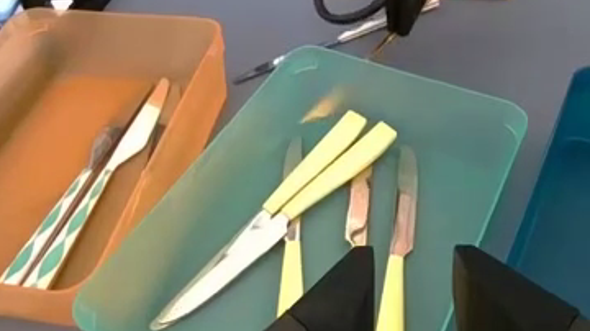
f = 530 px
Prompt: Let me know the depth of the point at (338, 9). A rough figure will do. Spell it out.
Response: Fifty-six centimetres

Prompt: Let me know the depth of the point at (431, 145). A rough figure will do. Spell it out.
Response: Forty-one centimetres

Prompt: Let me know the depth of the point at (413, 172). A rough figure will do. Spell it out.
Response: Forty centimetres

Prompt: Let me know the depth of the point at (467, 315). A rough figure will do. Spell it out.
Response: Nine centimetres

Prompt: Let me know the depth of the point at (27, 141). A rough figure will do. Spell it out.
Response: Forty-seven centimetres

